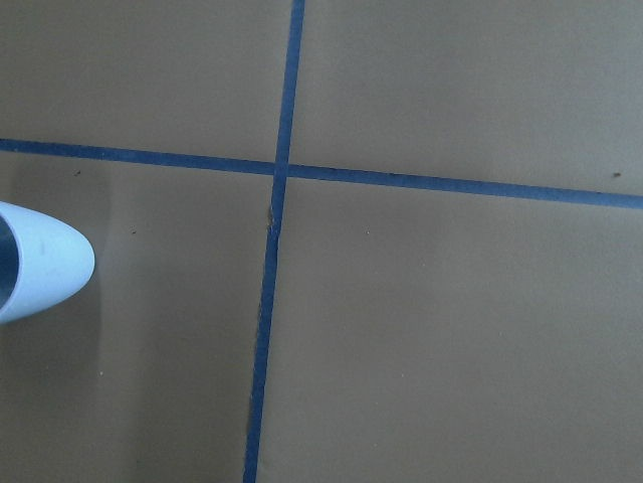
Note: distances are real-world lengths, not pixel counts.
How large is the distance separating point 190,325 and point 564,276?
11.52 inches

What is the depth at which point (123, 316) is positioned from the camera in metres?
0.363

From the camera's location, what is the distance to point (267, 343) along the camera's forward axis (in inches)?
14.20

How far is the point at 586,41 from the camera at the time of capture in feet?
1.201

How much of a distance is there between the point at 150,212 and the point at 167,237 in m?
0.024

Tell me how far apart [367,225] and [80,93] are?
9.87 inches

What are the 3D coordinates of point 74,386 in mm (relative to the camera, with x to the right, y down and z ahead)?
(-193, 114, 361)

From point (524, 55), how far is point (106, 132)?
0.336 meters

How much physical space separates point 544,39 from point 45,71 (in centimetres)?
39.7

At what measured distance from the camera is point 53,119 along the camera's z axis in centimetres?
36.9

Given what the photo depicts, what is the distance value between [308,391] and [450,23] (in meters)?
0.309

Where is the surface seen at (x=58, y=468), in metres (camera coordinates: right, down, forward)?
(-0.205, 0.177, 0.359)

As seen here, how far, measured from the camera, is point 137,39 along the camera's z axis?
0.370 metres

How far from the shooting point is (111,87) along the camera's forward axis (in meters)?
0.369

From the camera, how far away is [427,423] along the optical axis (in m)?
0.357

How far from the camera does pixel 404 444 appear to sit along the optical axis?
1.171 feet

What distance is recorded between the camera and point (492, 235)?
14.23 inches

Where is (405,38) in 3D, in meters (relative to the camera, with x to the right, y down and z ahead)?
(0.065, -0.159, 0.368)
